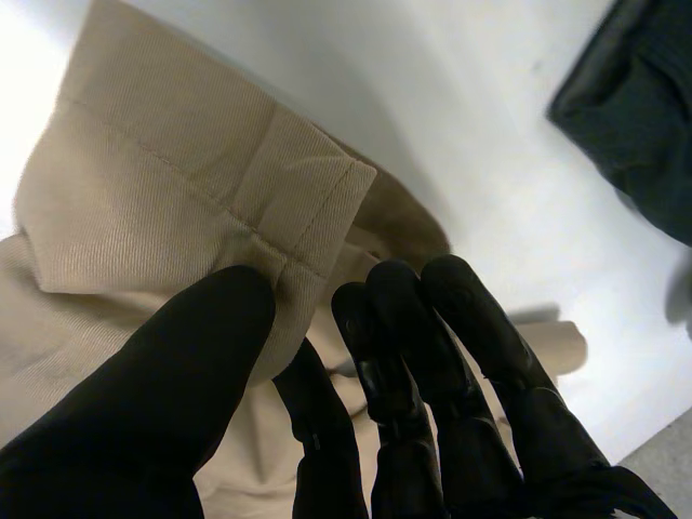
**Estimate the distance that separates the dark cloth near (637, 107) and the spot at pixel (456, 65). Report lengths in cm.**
Roughly 9.5 centimeters

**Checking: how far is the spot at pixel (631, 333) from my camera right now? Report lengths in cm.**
Roughly 37.9 centimeters

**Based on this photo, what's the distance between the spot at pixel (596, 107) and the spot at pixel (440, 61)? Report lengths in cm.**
Roughly 8.4 centimeters

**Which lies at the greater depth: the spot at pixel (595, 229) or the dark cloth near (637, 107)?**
The spot at pixel (595, 229)

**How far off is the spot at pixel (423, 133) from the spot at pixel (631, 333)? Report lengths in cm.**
Roughly 31.0 centimeters

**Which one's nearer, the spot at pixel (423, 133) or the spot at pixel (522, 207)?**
The spot at pixel (423, 133)

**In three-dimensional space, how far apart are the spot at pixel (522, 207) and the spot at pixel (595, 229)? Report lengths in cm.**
Roughly 7.1 centimeters

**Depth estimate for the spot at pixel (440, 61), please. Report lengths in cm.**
Roughly 18.7 centimeters

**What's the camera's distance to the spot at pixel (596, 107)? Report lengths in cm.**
Roughly 20.5 centimeters

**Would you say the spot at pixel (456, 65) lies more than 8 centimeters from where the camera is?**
Yes

